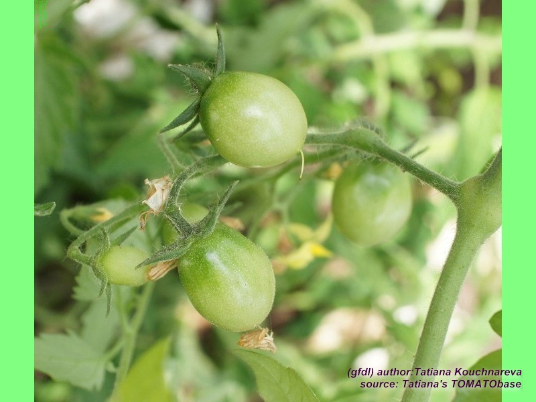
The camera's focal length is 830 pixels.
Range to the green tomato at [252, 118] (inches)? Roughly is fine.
7 in

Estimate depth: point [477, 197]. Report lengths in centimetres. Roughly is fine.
20 cm

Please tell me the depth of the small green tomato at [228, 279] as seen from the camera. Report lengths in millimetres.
187 mm

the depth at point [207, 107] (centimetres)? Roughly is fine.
19 cm

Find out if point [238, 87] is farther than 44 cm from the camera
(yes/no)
no

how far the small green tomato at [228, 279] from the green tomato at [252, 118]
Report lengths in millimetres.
37 mm

